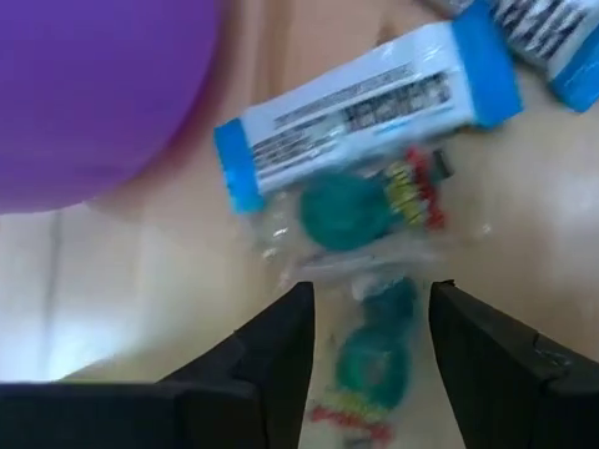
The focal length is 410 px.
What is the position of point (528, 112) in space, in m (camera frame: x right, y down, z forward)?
(0.065, -0.032, 0.109)

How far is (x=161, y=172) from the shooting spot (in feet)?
0.531

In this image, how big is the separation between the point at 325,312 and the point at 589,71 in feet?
0.337

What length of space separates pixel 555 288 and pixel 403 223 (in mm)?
46

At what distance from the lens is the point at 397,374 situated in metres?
0.117

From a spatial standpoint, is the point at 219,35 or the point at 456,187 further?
the point at 219,35

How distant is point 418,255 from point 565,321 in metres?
0.044

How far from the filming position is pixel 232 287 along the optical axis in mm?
149

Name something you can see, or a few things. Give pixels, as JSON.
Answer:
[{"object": "small clear-wrapped green candy", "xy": [374, 352]}]

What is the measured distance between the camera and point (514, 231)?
11.1 centimetres

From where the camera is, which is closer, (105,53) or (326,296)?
(105,53)

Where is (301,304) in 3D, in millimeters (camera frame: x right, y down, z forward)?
(1, 18, 90)

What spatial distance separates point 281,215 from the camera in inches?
5.39

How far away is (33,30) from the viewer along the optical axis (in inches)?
3.34

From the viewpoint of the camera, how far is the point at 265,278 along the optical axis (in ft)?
0.472

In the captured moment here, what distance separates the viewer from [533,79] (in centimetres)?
10.8

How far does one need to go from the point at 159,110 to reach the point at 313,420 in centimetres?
11.1

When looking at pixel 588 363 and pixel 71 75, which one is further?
pixel 71 75
